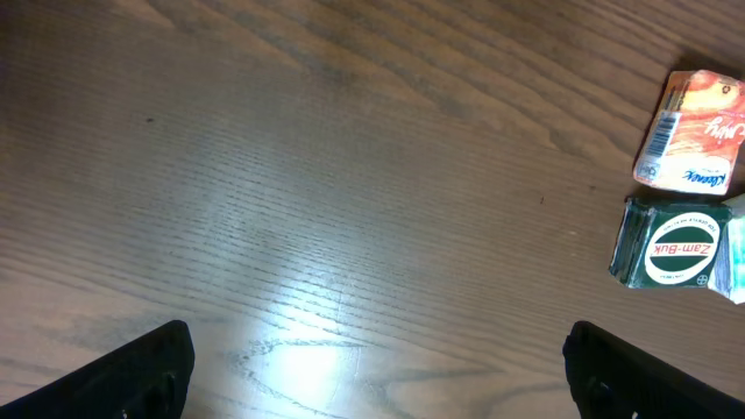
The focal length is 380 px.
1. teleop check: sideways distance from claw to the orange pack in m? Digits only. Positive means right.
0.202
2. If the gripper moves 0.1 m in the direction it points, is it still short of the orange pack, or not? Write 1 for yes and 0 for no.
1
3. Should the arm shift up or down, in the image from its camera, to be aimed at the orange pack?
up
